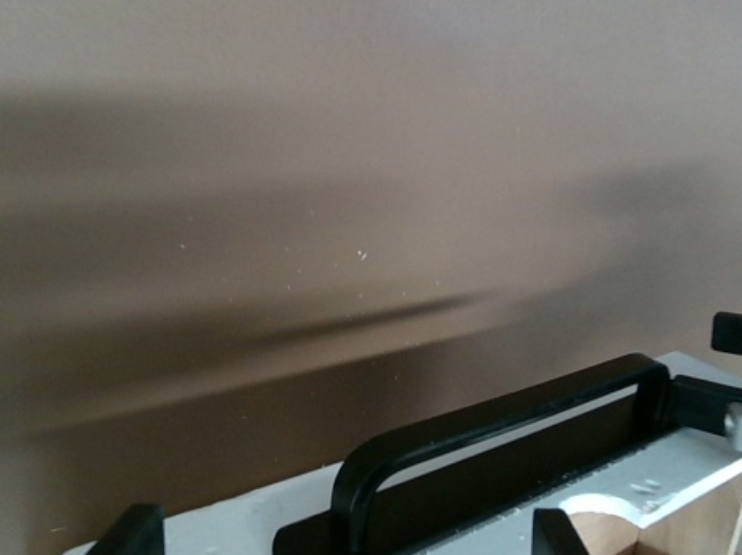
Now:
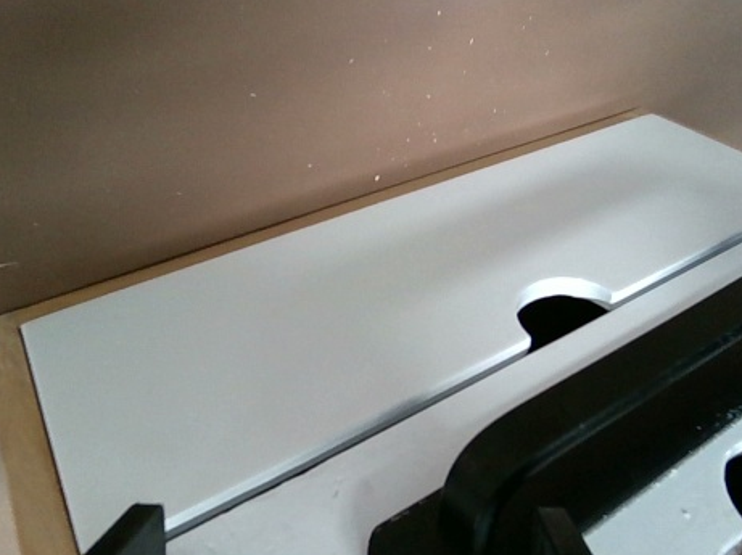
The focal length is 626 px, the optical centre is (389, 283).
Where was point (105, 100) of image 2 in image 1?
[151, 423]
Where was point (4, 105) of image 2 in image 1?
[90, 428]
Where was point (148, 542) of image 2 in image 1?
on the gripper
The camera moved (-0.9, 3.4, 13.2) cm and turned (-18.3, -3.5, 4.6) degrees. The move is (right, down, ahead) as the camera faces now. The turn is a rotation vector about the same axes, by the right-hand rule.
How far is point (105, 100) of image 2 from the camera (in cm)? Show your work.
In image 1: (151, 423)
Lens distortion: small
Corrected for the turn = (151, 423) rotated by (18.3, 3.5, -4.6) degrees = (203, 236)
Parallax in y = 236 - 100 = 136 px
Pixels from centre = 236 - 283 = -47 px
Depth = (focal length × move down - pixels from centre × move ahead) / parallax = (626 × 3.4 - (-47) × 13.2) / 136 = (2128.4 - (-620.4)) / 136 = 2748.8 / 136 = 20.2 cm
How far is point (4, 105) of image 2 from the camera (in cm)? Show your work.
In image 1: (90, 428)
Lens distortion: small
Corrected for the turn = (90, 428) rotated by (18.3, 3.5, -4.6) degrees = (147, 245)
Parallax in x = 147 - 4 = 143 px
Pixels from centre = 147 - 389 = -242 px
Depth = (focal length × move right - pixels from centre × move ahead) / parallax = (626 × (-0.9) - (-242) × 13.2) / 143 = (-563.4 - (-3194.4)) / 143 = 2631 / 143 = 18.4 cm
